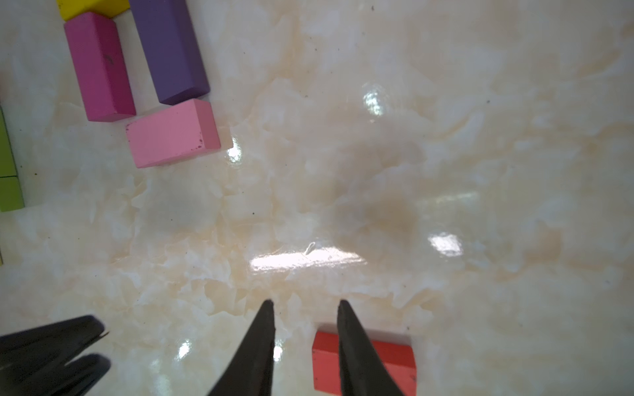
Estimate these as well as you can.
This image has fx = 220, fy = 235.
Check: the surface at [296, 140] nearer than 2.5 inches to camera? no
Is the surface at [156, 339] less than 20 inches from the camera? yes
For the log: distance between the surface at [292, 28] and the surface at [296, 140]? around 2.3 inches
